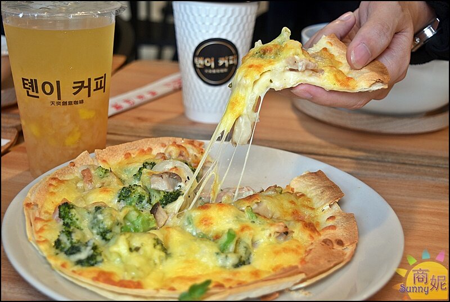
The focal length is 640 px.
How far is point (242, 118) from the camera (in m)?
0.443
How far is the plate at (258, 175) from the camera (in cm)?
46.7
